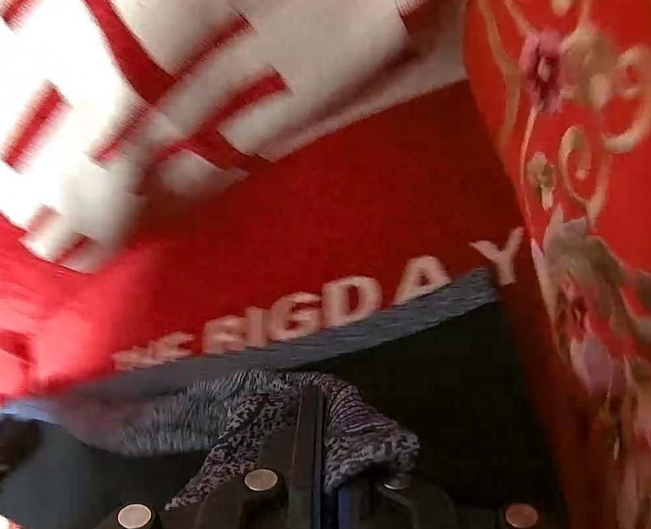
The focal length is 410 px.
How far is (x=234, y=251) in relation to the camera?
0.887ft

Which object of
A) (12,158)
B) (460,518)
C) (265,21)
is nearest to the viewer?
(460,518)

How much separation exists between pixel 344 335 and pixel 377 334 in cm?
1.7

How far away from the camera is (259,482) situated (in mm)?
75

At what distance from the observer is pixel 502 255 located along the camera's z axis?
0.584 feet

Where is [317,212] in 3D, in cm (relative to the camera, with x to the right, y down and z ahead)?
(-0.5, -3.1, 24.3)

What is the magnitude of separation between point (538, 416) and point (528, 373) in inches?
0.75

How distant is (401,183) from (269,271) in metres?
0.095

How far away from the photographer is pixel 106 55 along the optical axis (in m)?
0.151

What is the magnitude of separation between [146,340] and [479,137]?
0.910 ft

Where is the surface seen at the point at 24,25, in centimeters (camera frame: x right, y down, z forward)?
(-14.0, -11.6, 12.7)

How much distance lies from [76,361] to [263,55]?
362mm

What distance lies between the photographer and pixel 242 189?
0.925 ft

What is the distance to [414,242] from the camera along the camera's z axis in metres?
0.204

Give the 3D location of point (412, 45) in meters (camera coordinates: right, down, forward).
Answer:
(0.044, -0.111, 0.182)

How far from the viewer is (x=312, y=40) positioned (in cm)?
16.8

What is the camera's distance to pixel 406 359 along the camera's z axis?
0.179 metres

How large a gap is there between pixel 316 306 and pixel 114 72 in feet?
0.531

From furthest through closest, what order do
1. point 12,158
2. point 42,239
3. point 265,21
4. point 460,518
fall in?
point 42,239
point 12,158
point 265,21
point 460,518

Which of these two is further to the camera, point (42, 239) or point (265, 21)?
point (42, 239)

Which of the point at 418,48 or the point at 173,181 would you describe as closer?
the point at 418,48

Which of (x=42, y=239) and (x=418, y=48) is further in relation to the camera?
(x=42, y=239)

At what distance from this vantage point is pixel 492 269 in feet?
0.586
